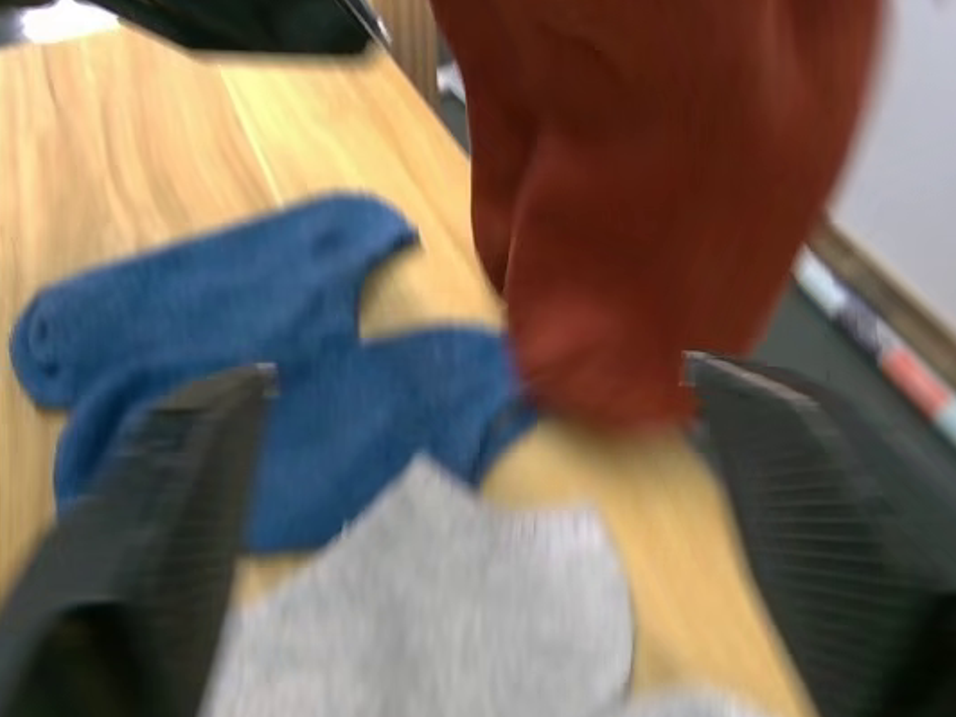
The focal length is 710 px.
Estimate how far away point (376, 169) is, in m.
0.39
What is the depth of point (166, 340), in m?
0.31
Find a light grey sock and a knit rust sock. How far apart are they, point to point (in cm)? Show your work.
Light grey sock: at (455, 619), depth ≈ 23.0 cm
Knit rust sock: at (248, 292), depth ≈ 32.4 cm
Offset in the image plane ≈ 14.1 cm
Depth offset = 32.4 − 23.0 = 9.4 cm
Distance = √(offset in the image plane² + depth offset²) = √(14.1² + 9.4²) = 16.9 cm
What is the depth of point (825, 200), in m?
0.18
